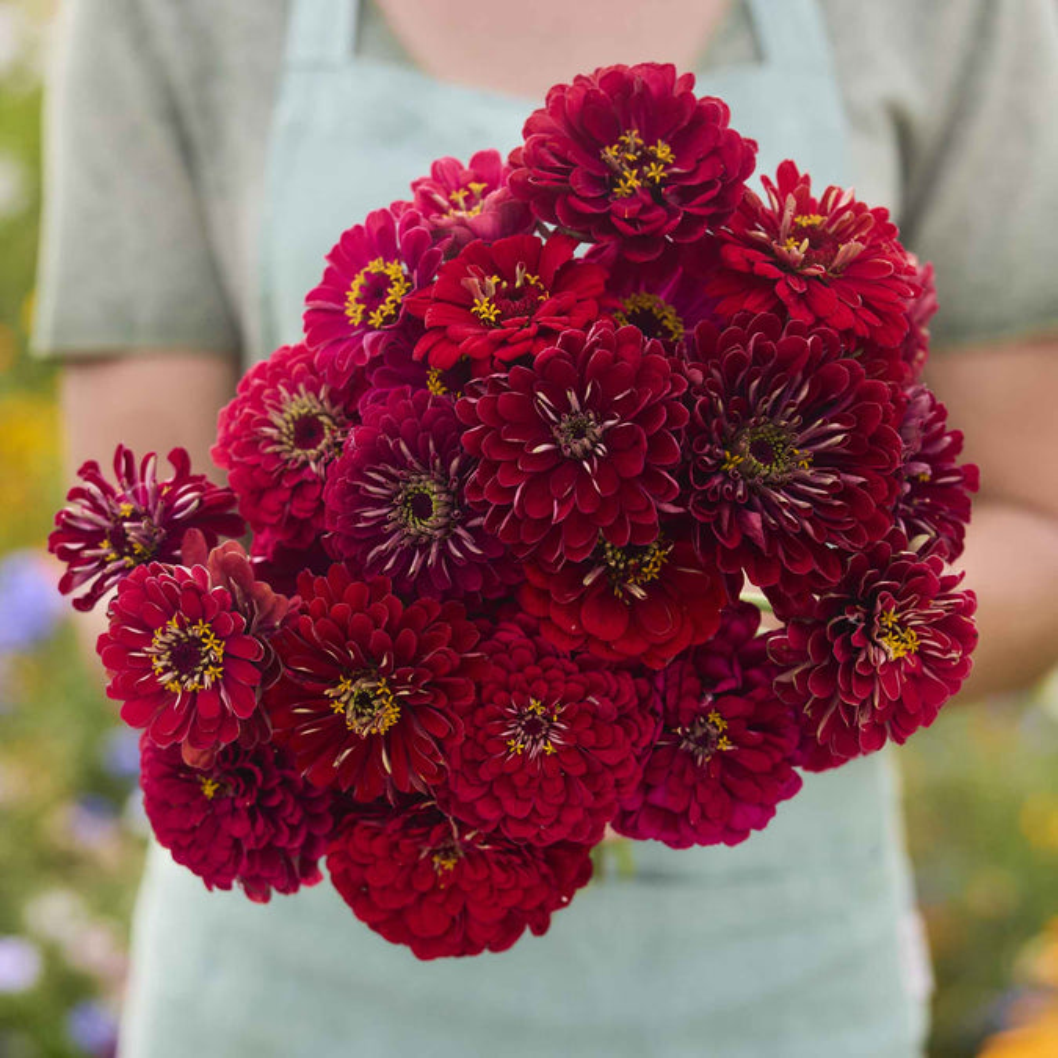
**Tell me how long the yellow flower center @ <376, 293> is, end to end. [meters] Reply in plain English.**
Around 0.031 meters long.

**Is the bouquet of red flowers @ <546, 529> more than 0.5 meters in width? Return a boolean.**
False

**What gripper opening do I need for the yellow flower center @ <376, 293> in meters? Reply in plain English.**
Approximately 0.022 meters.

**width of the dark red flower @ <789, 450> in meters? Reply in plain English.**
0.098 meters or so.

